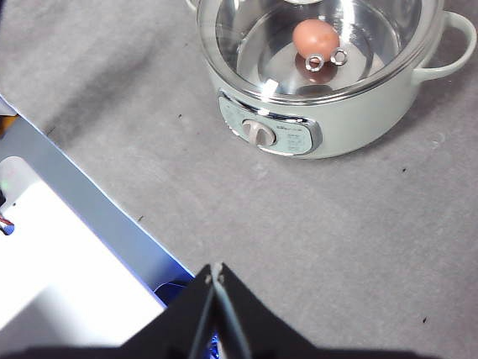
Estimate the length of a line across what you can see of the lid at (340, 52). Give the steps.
True size ≈ 20.4 cm
Opposite edges: (204, 52), (418, 52)
Size in the image = 418 − 204 = 214 px
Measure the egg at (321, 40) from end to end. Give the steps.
True size ≈ 5.4 cm
Opposite edges: (292, 36), (339, 43)
Size in the image = √((339 − 292)² + (43 − 36)²) = 48 px
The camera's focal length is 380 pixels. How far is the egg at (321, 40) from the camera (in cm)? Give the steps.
Distance = focal length × true size / size in the image = 380 × 5.4 / 48 = 42.8 cm
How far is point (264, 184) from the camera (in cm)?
47.8
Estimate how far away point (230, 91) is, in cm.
38.9
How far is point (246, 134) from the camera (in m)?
0.410
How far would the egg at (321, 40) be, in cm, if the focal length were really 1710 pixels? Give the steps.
Distance = focal length × true size / size in the image = 1710 × 5.4 / 48 = 192.4 cm
